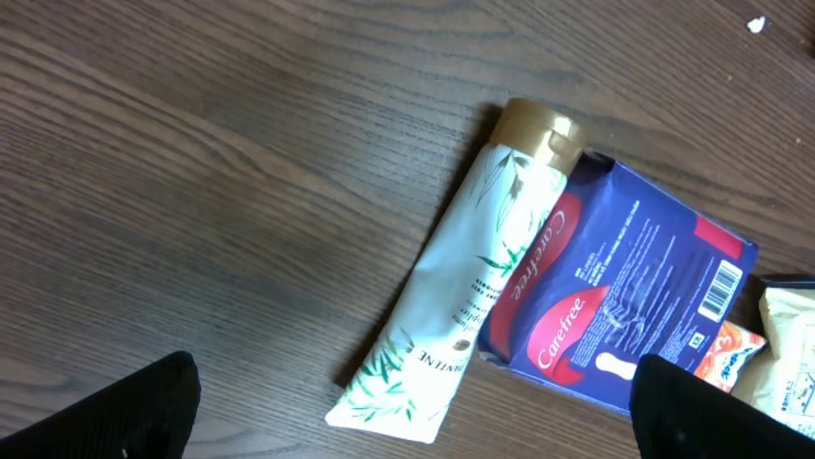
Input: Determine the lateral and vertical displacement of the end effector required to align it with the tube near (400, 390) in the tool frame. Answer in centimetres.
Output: Left 0.4 centimetres, down 10.9 centimetres.
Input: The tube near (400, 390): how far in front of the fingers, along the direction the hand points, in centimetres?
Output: 9.7 centimetres.
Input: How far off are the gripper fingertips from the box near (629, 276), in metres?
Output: 0.165 metres.
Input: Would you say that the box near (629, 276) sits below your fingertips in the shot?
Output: No.
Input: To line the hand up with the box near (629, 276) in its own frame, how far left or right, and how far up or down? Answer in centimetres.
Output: Right 11.5 centimetres, down 4.2 centimetres.
